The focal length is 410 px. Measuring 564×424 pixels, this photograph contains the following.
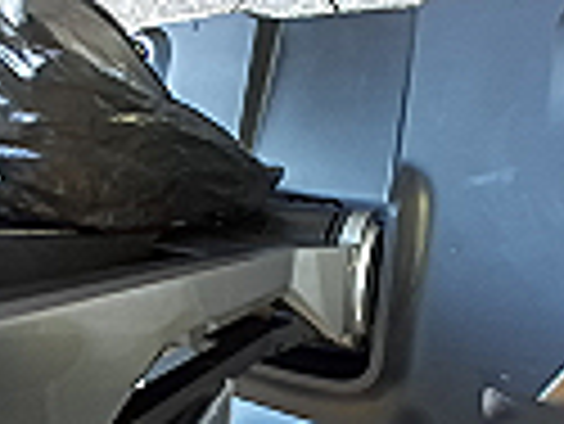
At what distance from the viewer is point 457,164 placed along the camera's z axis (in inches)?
15.17

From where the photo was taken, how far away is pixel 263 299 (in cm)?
23.6

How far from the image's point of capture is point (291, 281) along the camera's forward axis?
0.267 meters

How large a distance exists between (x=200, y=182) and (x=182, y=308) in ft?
0.397

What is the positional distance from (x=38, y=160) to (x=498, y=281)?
1.183 feet

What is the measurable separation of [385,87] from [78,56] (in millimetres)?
349

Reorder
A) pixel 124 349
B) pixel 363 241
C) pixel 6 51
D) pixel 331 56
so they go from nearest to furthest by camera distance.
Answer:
pixel 124 349 → pixel 6 51 → pixel 363 241 → pixel 331 56

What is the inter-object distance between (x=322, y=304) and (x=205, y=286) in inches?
5.55

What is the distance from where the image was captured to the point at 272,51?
53.4 centimetres

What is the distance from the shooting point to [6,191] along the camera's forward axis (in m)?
0.199

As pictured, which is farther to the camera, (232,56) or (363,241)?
(232,56)

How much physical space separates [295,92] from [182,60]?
160 millimetres

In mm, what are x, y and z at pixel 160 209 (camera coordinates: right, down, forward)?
(-75, -1, 256)

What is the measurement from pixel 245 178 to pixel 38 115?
142 millimetres

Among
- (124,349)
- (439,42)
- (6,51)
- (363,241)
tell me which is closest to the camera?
(124,349)

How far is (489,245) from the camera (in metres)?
0.366

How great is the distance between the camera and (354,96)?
480mm

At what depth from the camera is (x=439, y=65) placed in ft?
1.332

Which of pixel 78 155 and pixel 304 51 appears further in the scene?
pixel 304 51

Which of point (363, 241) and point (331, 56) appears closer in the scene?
point (363, 241)

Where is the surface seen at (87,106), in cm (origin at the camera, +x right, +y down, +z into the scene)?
(-9.5, -5.2, 20.5)

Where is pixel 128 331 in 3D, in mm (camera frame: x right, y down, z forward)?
(-52, 40, 140)

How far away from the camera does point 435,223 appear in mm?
381
